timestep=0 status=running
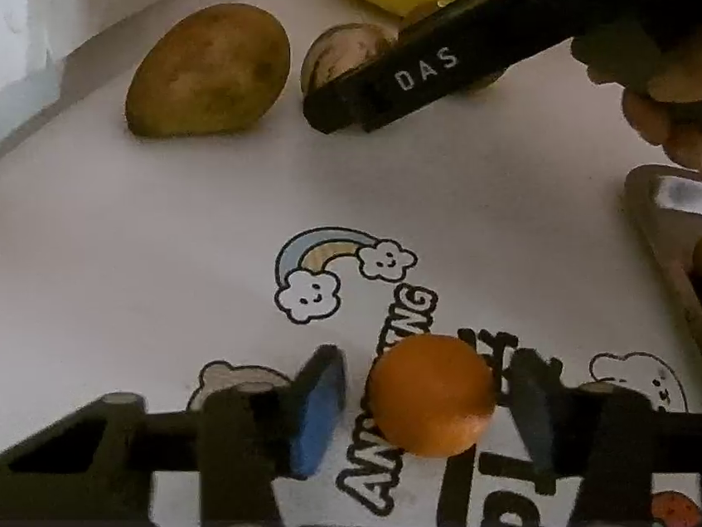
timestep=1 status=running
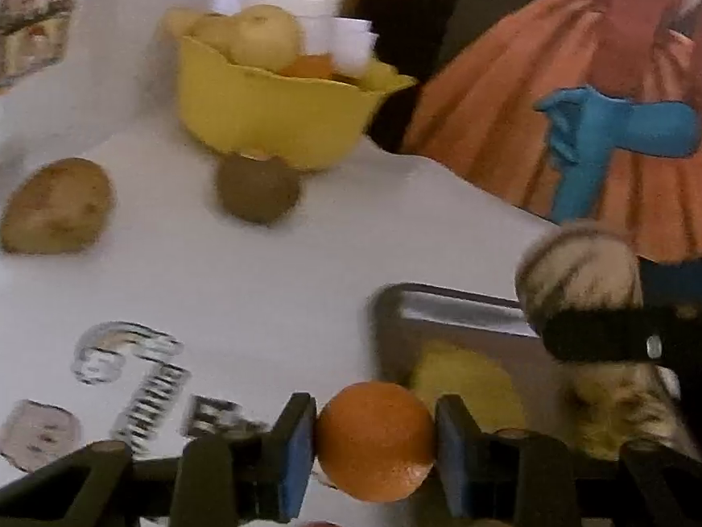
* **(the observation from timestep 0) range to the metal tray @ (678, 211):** 30.2 cm
